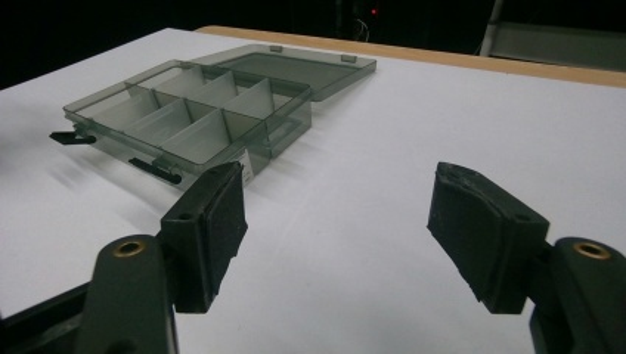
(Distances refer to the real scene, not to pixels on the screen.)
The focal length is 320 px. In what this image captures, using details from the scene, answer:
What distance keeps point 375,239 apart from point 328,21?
152.5 cm

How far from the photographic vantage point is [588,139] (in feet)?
0.856

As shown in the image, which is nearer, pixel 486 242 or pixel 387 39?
pixel 486 242

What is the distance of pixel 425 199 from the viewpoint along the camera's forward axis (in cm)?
22.4

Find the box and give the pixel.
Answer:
(200,111)

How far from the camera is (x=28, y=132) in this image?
1.157ft

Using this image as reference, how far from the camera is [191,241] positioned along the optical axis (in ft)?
0.228

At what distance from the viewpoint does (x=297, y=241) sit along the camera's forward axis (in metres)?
0.205

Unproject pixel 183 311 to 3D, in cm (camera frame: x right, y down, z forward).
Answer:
(-3.0, 3.2, 7.5)

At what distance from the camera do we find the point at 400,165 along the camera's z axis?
253mm

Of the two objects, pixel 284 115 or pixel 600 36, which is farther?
pixel 600 36

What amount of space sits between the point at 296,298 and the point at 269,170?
11.5 centimetres

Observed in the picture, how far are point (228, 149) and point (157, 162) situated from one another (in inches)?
2.12

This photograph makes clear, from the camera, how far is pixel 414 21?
1539 millimetres

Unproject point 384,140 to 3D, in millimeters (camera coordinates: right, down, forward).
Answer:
(63, -31, 280)

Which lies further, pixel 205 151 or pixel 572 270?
pixel 205 151

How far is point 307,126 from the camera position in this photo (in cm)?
29.8
